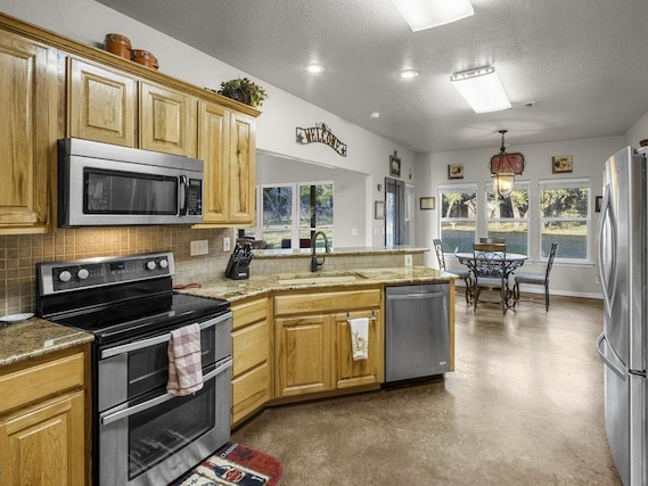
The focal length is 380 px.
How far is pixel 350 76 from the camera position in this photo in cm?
361

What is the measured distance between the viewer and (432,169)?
767 centimetres

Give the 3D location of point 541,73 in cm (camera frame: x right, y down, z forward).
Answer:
(200, -156, 348)

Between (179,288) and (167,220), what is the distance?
0.63 m

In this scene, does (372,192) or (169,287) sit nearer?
(169,287)

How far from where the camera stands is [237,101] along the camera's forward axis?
277cm

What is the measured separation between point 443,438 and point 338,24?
2816 mm

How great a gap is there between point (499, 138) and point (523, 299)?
2.72m

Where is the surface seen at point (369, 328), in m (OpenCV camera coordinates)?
(0.35, 0.66, 2.94)

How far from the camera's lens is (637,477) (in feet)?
5.73

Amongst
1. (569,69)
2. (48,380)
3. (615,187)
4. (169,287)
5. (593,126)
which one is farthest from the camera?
(593,126)

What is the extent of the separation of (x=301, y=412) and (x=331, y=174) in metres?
4.63

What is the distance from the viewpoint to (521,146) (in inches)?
269

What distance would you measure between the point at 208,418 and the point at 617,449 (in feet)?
7.19

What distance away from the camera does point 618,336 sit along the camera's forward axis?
1.93 meters

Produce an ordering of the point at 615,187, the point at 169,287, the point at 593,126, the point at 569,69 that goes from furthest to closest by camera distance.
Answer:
the point at 593,126, the point at 569,69, the point at 169,287, the point at 615,187

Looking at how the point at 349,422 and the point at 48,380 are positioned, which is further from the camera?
the point at 349,422

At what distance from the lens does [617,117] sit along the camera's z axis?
16.4 ft

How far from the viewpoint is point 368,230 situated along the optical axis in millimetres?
5905

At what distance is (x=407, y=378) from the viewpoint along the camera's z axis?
3072 millimetres

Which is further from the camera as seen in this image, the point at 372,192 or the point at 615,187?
the point at 372,192

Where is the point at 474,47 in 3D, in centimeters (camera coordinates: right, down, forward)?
(117, -153, 296)

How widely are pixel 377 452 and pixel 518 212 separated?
19.7ft
